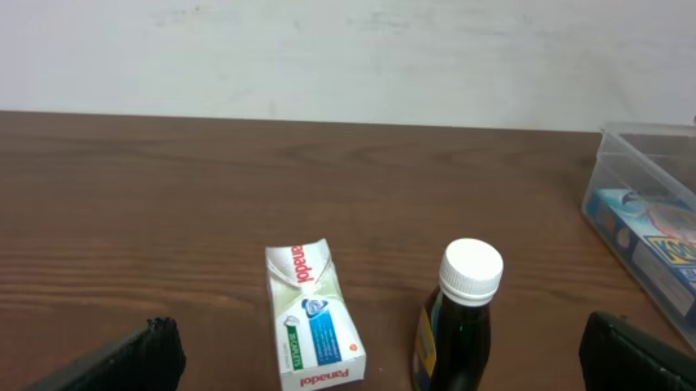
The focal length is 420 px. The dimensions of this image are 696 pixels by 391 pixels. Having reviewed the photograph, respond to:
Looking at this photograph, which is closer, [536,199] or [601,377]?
[601,377]

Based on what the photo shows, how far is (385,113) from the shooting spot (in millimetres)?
608

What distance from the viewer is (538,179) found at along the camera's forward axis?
0.503 m

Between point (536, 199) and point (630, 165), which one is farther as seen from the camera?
point (536, 199)

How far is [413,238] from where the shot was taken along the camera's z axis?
0.398 m

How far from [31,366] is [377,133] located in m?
0.446

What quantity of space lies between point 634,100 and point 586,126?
0.251ft

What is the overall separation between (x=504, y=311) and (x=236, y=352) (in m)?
0.201

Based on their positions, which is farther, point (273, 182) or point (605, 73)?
point (605, 73)

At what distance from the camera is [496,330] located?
1.016 feet

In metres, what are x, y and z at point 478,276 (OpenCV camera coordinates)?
(0.062, 0.038, 0.196)

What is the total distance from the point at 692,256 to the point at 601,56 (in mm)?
372

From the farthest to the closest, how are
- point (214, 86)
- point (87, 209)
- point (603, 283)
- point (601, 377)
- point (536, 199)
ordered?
point (214, 86), point (536, 199), point (87, 209), point (603, 283), point (601, 377)

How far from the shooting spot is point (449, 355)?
221mm

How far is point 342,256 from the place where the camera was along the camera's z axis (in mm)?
373

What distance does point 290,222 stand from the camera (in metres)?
0.412

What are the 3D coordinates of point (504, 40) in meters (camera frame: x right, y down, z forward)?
(0.212, -0.209, 0.553)

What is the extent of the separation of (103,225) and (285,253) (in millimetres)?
192

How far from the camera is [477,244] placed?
21.3 centimetres

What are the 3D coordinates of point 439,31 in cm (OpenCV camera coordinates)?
(12.1, -21.6, 54.5)

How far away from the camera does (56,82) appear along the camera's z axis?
1.893ft

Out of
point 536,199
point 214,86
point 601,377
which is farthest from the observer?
point 214,86

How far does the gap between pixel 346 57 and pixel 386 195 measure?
21.6 centimetres
